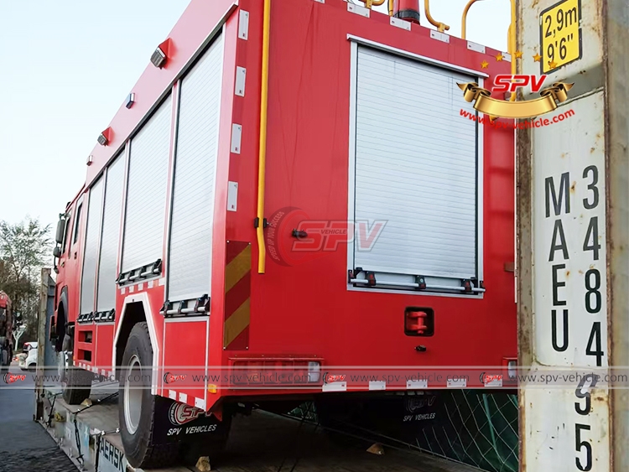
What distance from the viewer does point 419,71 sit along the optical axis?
4.19 meters

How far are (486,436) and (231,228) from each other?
3.21m

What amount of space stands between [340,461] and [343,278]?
5.64 ft

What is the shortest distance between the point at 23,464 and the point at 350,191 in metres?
5.36

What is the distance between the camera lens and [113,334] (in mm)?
5828

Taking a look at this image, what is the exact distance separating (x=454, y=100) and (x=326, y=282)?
62.9 inches

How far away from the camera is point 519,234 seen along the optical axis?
2.12 m

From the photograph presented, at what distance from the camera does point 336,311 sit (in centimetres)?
369

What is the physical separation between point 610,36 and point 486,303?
253cm

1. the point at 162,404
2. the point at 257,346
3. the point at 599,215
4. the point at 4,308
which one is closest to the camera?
the point at 599,215

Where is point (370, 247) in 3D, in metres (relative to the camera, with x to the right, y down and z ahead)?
(0.34, 0.07, 3.83)

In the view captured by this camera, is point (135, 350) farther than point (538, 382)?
Yes

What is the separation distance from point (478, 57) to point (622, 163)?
2.78 metres

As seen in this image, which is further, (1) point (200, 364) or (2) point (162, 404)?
(2) point (162, 404)

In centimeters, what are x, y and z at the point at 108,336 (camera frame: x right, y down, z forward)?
(-196, 96, 606)

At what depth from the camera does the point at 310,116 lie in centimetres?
378

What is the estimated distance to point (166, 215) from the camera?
4602 millimetres

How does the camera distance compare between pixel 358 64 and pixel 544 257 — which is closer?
pixel 544 257

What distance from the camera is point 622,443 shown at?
5.79ft

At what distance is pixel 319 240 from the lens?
3.70 metres

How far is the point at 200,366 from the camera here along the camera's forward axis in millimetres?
3576

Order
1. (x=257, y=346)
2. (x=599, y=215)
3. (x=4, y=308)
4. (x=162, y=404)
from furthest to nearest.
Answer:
1. (x=4, y=308)
2. (x=162, y=404)
3. (x=257, y=346)
4. (x=599, y=215)

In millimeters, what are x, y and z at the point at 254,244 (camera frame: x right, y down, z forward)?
(-327, 46, 3471)
